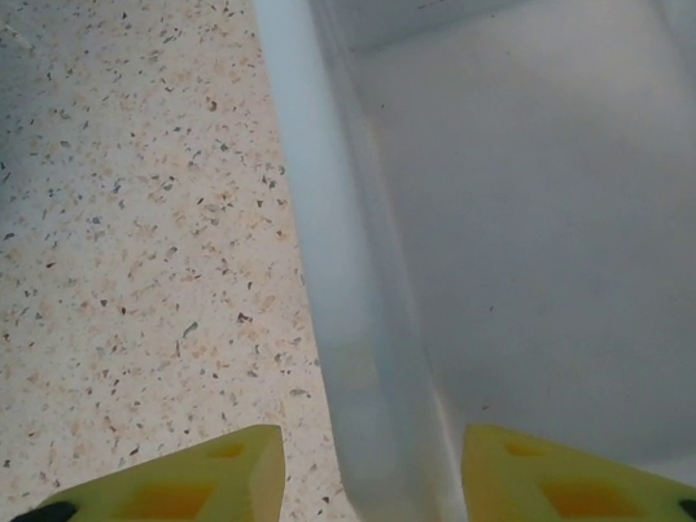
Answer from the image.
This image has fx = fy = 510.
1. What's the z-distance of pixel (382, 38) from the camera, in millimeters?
179 millimeters.
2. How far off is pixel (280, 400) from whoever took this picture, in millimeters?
152 millimeters.
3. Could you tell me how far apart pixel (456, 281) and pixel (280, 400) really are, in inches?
2.5 inches.
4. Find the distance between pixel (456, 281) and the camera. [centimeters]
15.0 centimeters.
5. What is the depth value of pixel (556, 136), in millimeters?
155 millimeters.
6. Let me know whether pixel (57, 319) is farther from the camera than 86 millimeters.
Yes.
